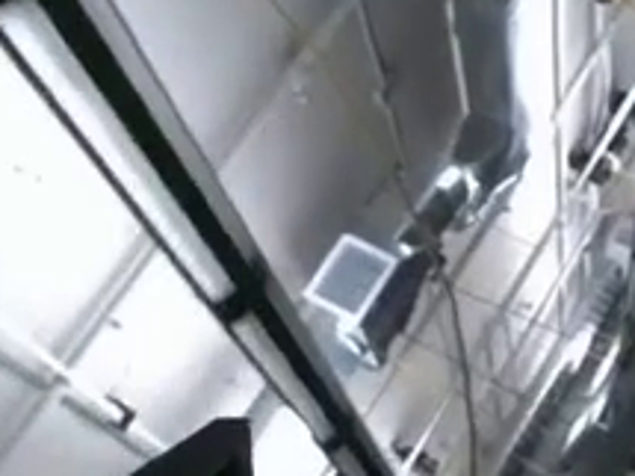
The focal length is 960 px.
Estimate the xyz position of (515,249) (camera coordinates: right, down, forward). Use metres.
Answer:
(1.162, 0.073, 5.588)

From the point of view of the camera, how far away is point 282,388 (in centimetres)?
315.9

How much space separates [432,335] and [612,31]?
6.852 ft

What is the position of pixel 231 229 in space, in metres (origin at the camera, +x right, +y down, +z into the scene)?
(-0.203, -0.018, 2.363)

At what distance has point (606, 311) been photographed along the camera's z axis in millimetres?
5765

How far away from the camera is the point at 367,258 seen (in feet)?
13.813

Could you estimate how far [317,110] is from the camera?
3968mm

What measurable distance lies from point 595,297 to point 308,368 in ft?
10.738

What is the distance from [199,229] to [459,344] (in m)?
3.310

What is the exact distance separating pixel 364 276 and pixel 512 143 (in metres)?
1.289

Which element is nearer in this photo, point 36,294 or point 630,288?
point 36,294

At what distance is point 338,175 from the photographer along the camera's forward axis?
4278 mm

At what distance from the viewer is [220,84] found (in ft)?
11.276

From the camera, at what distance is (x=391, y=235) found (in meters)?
4.780

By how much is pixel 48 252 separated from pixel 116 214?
28.2cm

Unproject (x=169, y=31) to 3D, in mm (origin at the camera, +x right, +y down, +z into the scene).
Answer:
(-463, -652, 3148)

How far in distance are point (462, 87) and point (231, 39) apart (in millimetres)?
1783

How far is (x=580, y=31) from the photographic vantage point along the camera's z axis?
17.687ft

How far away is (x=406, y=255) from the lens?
421.4 cm
